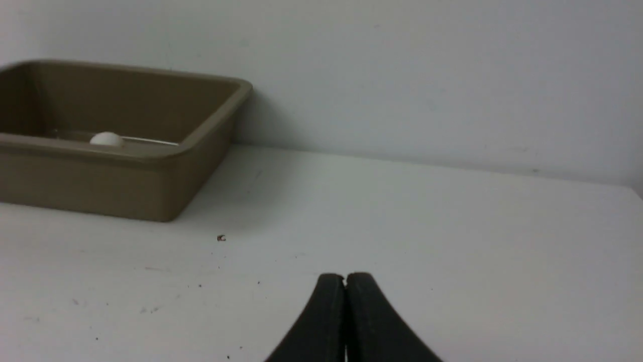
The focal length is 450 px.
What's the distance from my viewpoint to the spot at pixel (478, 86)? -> 54.8 cm
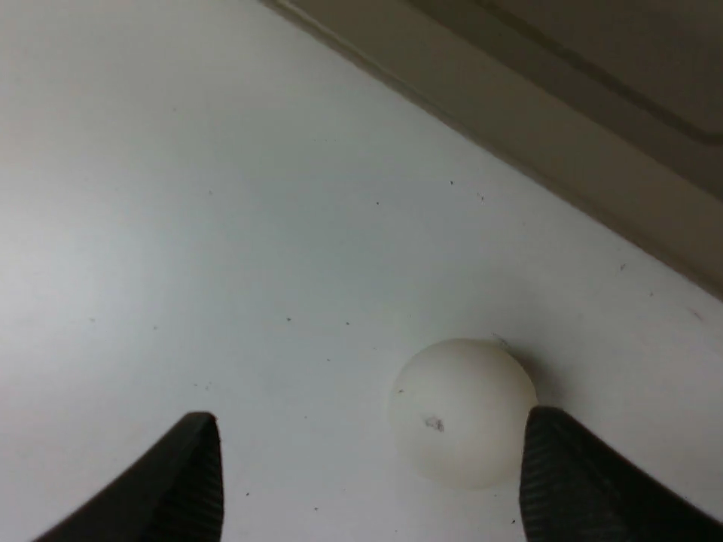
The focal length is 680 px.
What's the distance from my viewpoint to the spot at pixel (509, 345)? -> 21.1 cm
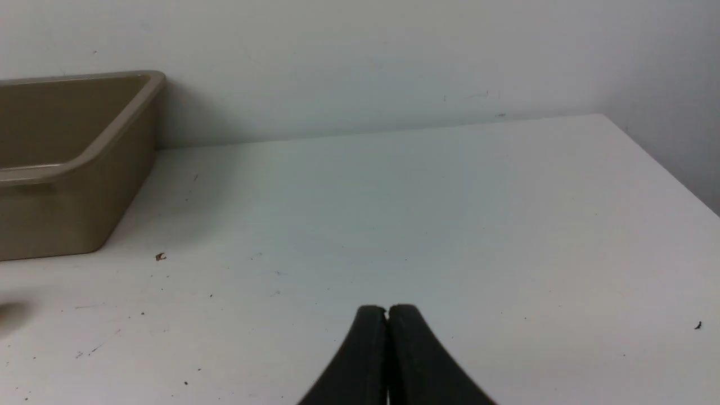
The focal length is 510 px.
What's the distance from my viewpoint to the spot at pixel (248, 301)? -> 37.0 cm
